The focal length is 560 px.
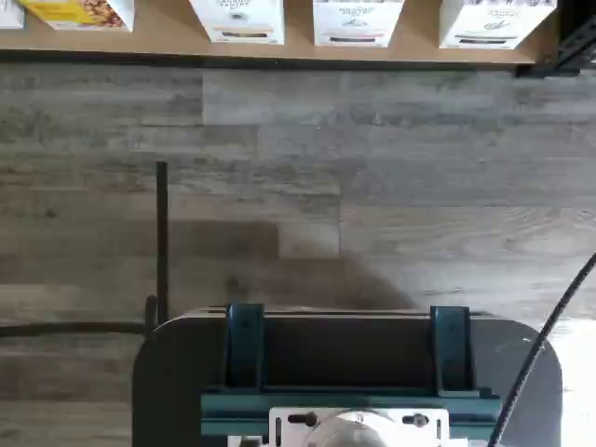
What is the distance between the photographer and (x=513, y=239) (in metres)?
0.983

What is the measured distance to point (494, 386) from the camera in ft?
2.157

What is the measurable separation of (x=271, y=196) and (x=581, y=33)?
0.533 metres

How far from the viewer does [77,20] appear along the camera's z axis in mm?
868

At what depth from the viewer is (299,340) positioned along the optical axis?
0.651 meters

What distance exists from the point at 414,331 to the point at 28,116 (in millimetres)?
781

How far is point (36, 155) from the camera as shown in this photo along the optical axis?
1.003m

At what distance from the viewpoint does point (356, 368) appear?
2.124 ft

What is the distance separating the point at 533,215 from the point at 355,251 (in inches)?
12.39

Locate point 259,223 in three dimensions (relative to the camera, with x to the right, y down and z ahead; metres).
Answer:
(-0.083, -0.019, 0.994)

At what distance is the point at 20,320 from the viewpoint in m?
1.005

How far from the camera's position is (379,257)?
988 mm

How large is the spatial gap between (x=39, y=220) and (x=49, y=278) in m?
0.106

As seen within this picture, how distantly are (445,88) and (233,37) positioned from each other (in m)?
0.376

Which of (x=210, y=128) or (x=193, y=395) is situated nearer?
(x=193, y=395)

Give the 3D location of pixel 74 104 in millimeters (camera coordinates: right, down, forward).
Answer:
(-411, -228, 1001)

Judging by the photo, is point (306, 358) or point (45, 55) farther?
point (45, 55)

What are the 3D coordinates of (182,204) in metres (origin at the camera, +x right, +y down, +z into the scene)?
(-0.220, -0.052, 0.997)

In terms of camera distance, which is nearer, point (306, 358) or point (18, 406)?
point (306, 358)

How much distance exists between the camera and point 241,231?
99.4 cm

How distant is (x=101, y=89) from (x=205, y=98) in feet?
0.601
